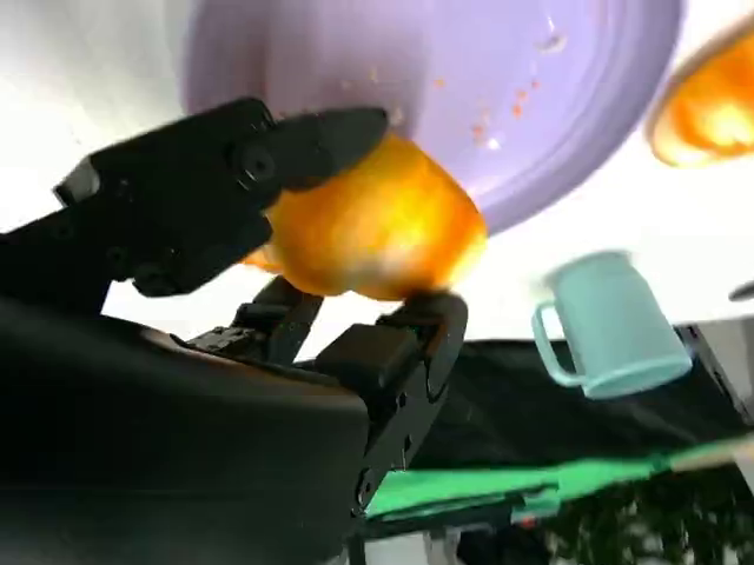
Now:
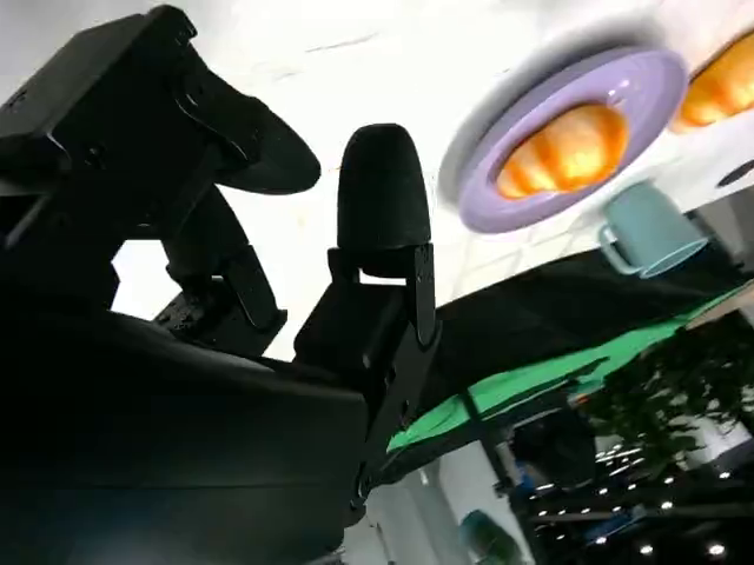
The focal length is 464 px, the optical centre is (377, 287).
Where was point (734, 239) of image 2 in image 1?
[740, 377]
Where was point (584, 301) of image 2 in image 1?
[538, 407]
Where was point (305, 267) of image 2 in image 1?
out of view
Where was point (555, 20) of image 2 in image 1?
out of view
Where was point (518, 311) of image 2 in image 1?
[451, 397]
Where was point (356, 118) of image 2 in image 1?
out of view
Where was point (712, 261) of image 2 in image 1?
[709, 398]
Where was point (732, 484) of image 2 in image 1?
out of view
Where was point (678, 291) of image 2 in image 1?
[658, 424]
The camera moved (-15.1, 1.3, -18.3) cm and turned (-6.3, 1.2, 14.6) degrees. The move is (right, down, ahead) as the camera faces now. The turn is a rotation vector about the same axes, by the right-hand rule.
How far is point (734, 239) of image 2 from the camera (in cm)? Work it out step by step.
Match in image 1: (740, 377)
Lens distortion: small
Corrected for the turn = (740, 377) rotated by (6.3, -1.2, -14.6) degrees = (727, 234)
Disparity in x = 727 − 734 = -7 px, too small to triangulate
Depth by eye ≈ 149.4 cm
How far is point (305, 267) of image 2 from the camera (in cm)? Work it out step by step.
Match in image 1: out of view, so can't triangulate
Depth by eye ≈ 39.5 cm
